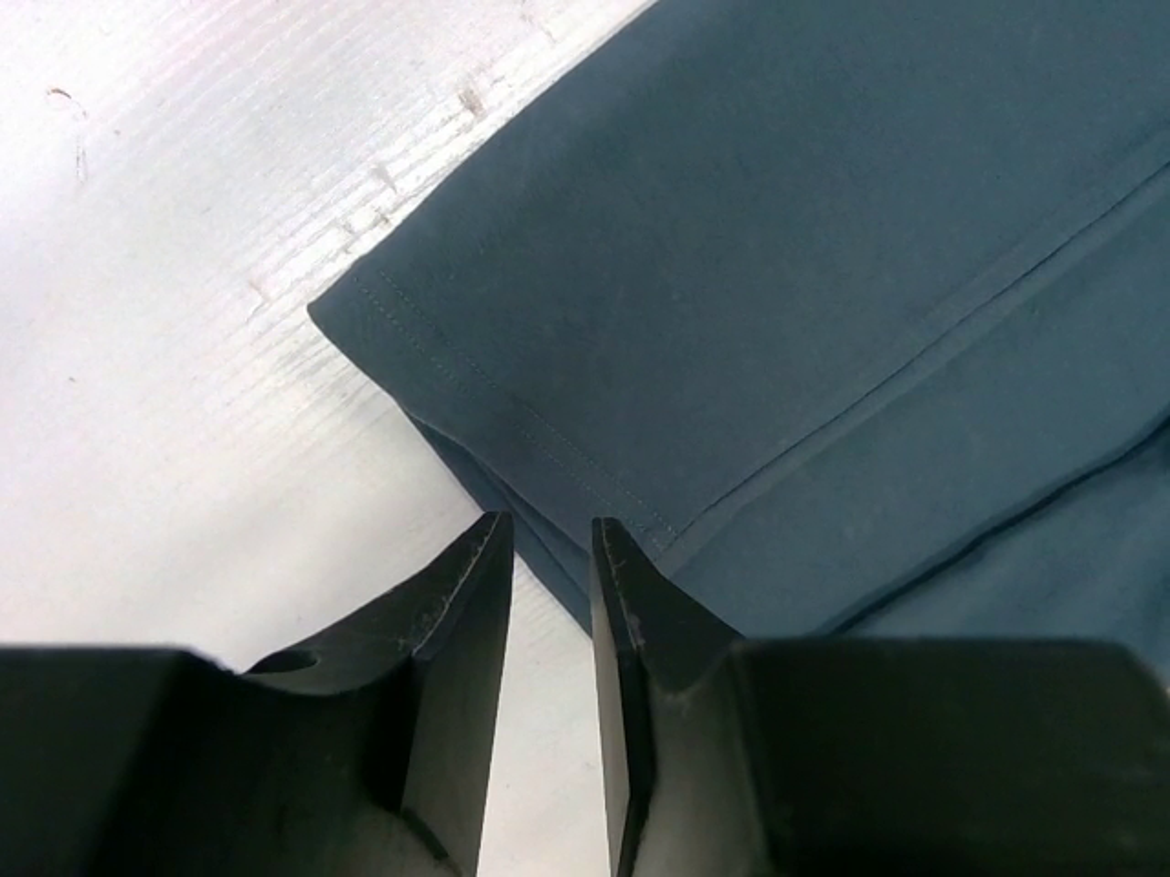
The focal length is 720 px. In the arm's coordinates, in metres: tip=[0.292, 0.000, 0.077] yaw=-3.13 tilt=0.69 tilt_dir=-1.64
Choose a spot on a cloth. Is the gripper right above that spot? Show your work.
Cloth: pixel (797, 296)
Going straight down, the gripper lands at: (547, 468)
Error right in the image ≈ 0.071 m
Error up in the image ≈ 0.049 m
Image right, in the arm's axes = (cos(yaw), sin(yaw)) = (cos(-3.13), sin(-3.13)) = (-1.000, -0.012)
Image up, in the arm's axes = (-sin(yaw), cos(yaw)) = (0.012, -1.000)
Move = error right × image right + error up × image up = 0.071 × (-1.000, -0.012) + 0.049 × (0.012, -1.000) = (-0.070, -0.050) m
New position = tip + move = (0.292, 0.000) + (-0.070, -0.050) = (0.222, -0.050) m
Distance to move = √((-0.070)² + (-0.050)²) = 0.086 m
Lined up (within 0.02 m)? 0.086 ≥ 0.02, so no
